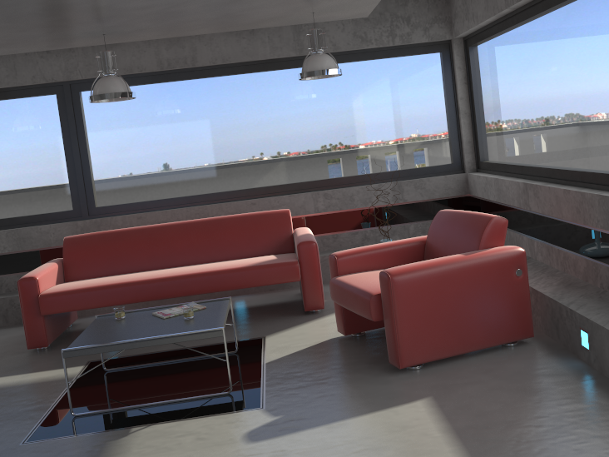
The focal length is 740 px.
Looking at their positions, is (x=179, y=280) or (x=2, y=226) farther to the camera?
(x=2, y=226)

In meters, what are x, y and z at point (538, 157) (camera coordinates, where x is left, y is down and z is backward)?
(-2.07, -0.62, -6.41)

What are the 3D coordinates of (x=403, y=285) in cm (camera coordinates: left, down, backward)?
(-63, 36, -467)

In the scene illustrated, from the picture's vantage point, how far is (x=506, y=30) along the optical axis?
6.72m

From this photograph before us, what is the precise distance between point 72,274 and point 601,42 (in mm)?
5113

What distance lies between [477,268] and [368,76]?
3868 mm

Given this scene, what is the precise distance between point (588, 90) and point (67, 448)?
417cm

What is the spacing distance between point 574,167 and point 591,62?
2.95ft

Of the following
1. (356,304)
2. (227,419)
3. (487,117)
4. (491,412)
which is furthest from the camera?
(487,117)

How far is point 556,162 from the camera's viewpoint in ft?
19.8

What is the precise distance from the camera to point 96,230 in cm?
805

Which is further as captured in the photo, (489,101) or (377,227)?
(377,227)

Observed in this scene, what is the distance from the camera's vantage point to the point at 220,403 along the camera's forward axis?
4676 millimetres

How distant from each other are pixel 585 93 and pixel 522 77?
129 cm

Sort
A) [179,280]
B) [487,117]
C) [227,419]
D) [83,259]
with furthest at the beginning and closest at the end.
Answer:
[487,117] → [83,259] → [179,280] → [227,419]

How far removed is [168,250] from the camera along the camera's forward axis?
7237 millimetres

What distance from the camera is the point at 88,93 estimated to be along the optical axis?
26.3 ft

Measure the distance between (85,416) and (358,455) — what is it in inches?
77.7

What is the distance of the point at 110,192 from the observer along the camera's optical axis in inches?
321

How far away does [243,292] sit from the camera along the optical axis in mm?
7883

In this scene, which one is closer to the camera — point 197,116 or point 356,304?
point 356,304

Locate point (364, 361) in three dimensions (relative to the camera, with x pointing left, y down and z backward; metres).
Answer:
(-0.42, 0.91, -5.11)

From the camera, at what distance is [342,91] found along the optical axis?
8.15 meters
